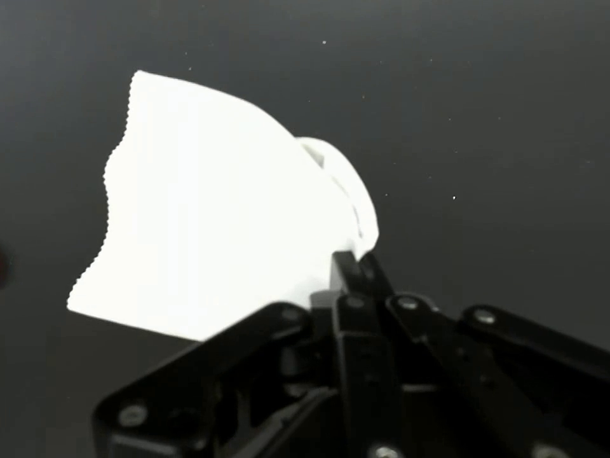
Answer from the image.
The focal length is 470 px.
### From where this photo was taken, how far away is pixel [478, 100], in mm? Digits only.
457

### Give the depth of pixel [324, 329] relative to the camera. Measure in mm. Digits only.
125

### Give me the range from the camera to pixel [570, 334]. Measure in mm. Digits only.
529

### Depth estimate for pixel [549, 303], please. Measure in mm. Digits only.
517

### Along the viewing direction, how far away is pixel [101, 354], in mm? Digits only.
450

